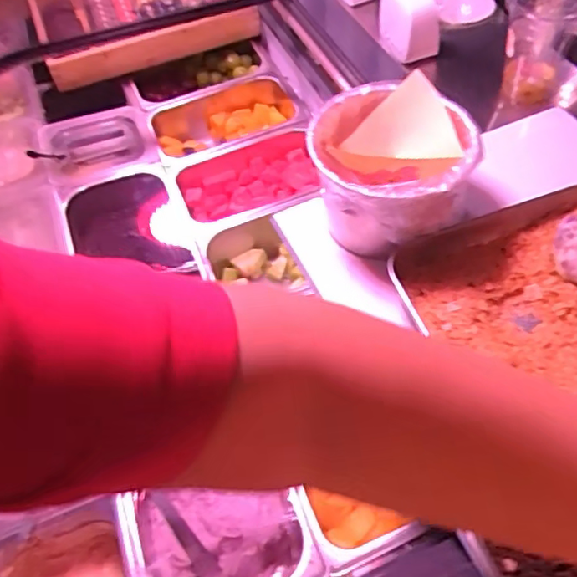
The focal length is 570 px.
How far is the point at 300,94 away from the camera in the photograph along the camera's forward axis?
1041 millimetres

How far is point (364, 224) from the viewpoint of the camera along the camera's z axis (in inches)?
22.25

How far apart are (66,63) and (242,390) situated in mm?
988

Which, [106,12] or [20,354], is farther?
[106,12]

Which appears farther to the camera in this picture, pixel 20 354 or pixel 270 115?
pixel 270 115

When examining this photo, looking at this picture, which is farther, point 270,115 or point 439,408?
point 270,115

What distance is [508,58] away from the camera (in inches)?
29.16

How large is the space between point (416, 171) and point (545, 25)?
32.8 centimetres

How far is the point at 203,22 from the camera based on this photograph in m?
1.00

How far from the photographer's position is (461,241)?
0.57 m

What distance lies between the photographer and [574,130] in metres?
0.69

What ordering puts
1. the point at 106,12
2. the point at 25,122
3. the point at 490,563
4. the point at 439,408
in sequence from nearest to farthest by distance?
the point at 439,408 → the point at 490,563 → the point at 25,122 → the point at 106,12

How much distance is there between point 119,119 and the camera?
3.175 feet

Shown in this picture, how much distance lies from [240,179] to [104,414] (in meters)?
0.78

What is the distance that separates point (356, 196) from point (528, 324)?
20.1cm

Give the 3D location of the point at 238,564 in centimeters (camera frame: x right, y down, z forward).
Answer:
(-5.3, 29.9, 64.1)

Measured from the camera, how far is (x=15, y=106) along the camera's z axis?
1.08 m

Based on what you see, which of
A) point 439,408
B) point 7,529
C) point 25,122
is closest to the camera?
point 439,408

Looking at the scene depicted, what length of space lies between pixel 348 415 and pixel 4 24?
1191mm

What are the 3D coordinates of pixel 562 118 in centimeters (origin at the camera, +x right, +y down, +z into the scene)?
(34.9, -21.7, 70.7)

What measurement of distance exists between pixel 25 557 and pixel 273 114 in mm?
785

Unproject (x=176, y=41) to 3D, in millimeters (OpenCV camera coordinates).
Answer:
(-205, -454, 1039)

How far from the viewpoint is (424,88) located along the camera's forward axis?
57.3cm
